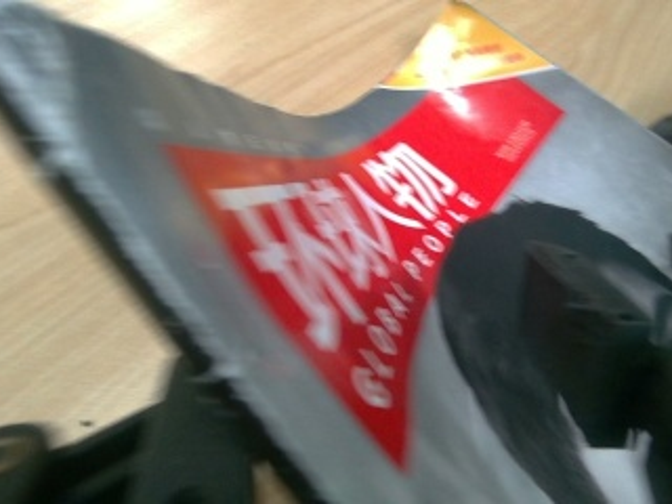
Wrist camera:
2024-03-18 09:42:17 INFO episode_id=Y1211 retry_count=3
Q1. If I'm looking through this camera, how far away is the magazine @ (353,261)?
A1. 126 mm

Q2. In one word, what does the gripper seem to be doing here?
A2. Grasping

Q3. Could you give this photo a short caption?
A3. Tilted magazine near a robot gripper

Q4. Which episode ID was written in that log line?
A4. The episode ID in the log line is Y1211.

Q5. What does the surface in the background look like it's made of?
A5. Light-coloured wood or wood laminate

